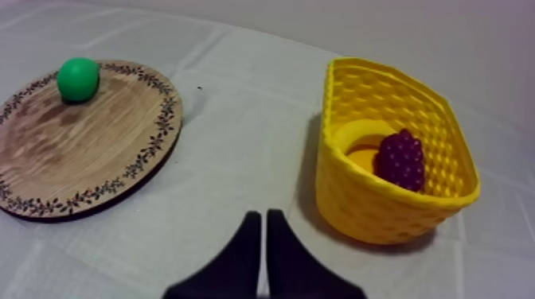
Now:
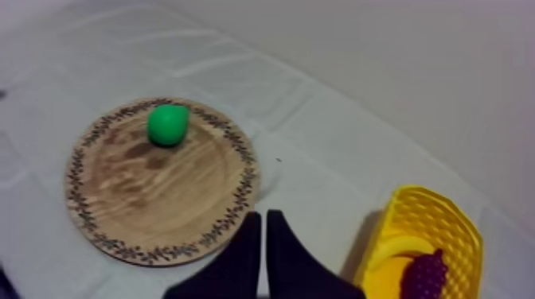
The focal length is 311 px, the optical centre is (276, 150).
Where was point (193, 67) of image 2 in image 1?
[100, 39]
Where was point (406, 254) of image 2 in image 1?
[368, 143]
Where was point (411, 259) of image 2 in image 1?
[377, 149]
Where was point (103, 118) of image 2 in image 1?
[14, 96]
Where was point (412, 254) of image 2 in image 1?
[375, 142]
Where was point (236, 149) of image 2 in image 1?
[152, 86]
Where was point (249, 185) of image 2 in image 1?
[171, 111]
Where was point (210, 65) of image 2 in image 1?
[117, 33]
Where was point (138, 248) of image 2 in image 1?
[55, 200]
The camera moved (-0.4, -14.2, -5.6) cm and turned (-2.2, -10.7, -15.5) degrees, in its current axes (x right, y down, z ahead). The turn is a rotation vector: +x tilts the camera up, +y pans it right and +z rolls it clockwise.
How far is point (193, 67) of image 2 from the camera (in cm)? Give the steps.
Match in image 1: (100, 39)
Lens distortion: too large to triangulate
Estimated depth ≈ 60.7 cm
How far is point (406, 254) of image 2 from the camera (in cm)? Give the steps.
Match in image 1: (368, 143)
Lens distortion: too large to triangulate
Estimated depth ≈ 43.7 cm
